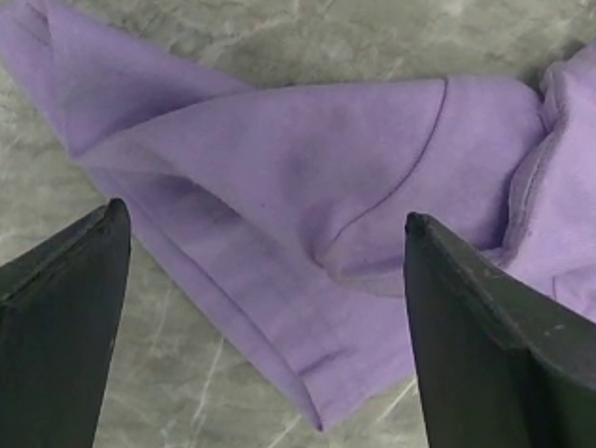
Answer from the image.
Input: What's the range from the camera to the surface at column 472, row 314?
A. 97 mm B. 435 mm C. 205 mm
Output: A. 97 mm
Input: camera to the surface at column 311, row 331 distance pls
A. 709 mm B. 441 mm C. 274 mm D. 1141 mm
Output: C. 274 mm
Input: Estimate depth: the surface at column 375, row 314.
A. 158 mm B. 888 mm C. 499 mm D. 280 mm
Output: D. 280 mm
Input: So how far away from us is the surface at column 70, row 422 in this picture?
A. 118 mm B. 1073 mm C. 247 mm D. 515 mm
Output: A. 118 mm
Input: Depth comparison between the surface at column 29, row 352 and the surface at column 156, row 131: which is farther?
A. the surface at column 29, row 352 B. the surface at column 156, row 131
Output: B. the surface at column 156, row 131
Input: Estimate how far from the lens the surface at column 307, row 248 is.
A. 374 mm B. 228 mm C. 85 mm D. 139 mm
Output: B. 228 mm
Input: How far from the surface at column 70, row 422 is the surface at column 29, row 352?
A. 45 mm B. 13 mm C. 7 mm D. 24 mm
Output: D. 24 mm
